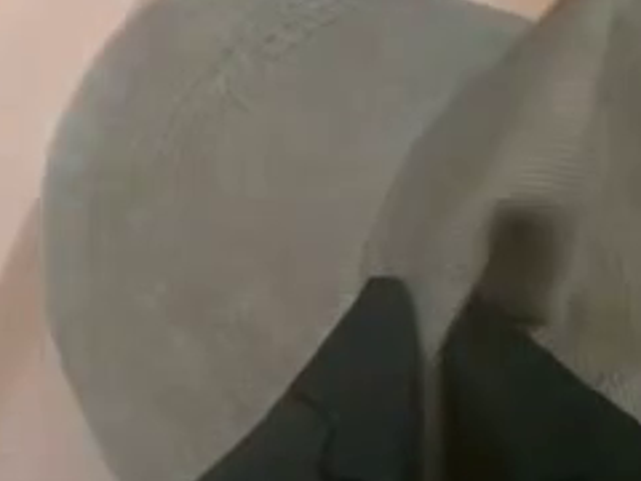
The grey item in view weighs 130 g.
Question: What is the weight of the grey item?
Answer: The grey item weighs 130 g.

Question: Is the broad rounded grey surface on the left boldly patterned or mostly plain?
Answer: It is mostly plain, with only faint mottling.

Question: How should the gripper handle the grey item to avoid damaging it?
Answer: Grip it gently by an edge and move it slowly so that it isn't creased or torn.

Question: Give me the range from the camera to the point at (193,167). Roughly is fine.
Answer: 7 inches

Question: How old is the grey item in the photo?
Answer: Can't tell from the photo.

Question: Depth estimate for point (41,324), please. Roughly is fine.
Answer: 8 inches

